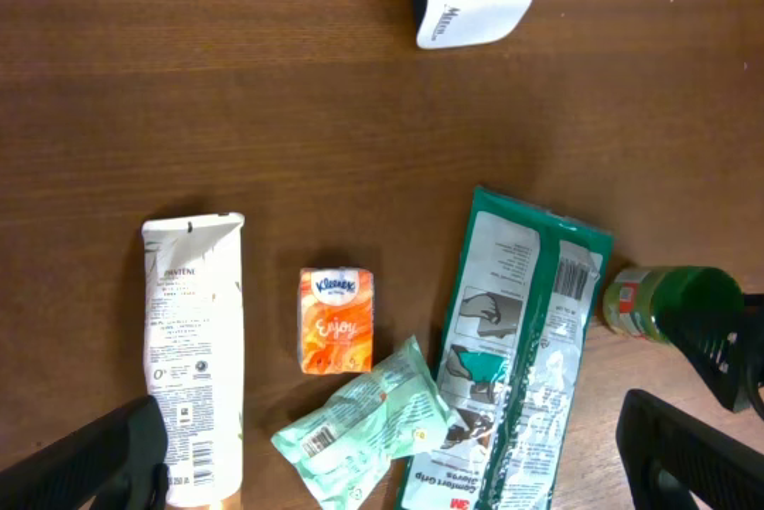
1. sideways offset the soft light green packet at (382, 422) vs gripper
About 0.8 cm to the left, I think.
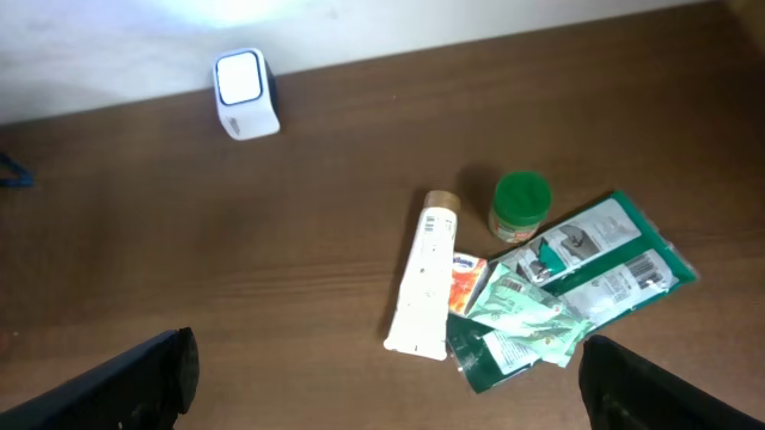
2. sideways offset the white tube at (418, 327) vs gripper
About 4.6 cm to the right, I think.
